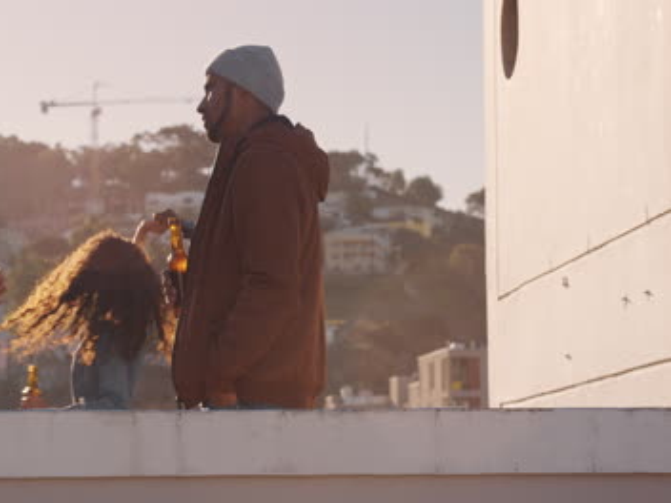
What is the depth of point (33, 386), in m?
6.93
